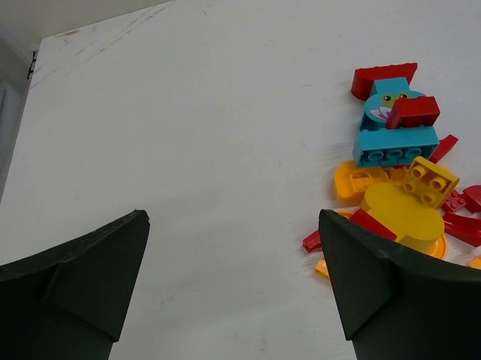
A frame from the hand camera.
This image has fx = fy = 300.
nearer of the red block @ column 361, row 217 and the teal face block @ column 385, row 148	the red block
